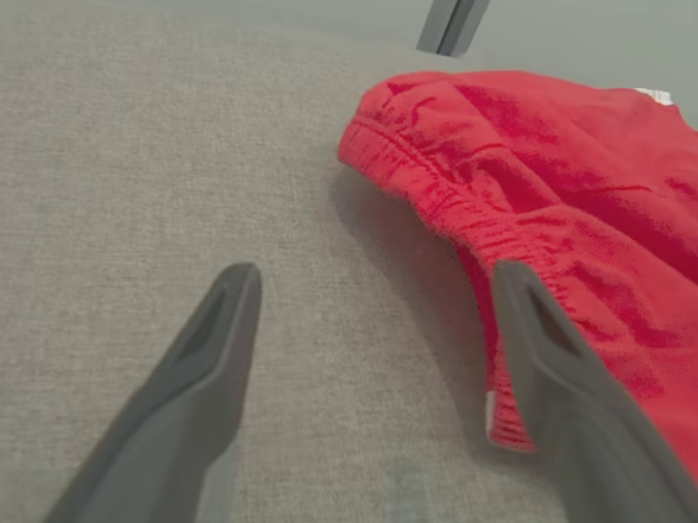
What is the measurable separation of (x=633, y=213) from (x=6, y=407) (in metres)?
0.192

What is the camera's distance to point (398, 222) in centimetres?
21.4

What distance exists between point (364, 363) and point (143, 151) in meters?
0.109

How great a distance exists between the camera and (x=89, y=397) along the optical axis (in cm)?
14.2

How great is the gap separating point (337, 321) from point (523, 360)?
94mm

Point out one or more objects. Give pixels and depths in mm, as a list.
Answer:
- garment [697,329]: 182 mm

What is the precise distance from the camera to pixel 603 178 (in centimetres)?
19.7

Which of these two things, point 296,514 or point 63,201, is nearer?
point 296,514

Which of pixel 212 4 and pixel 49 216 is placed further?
pixel 212 4

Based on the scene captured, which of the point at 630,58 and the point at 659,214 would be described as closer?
the point at 659,214

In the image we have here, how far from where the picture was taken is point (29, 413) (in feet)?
0.448

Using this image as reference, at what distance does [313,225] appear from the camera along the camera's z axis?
0.202 m

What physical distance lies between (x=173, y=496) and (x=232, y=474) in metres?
0.072

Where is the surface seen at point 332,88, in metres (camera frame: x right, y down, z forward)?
(-0.008, -0.084, 0.279)

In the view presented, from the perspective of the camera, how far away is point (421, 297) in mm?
191

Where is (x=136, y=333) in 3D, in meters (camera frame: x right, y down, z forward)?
(-0.055, 0.018, 0.157)

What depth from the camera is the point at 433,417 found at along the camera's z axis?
16.2 cm

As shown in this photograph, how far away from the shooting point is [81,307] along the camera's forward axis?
15.8cm
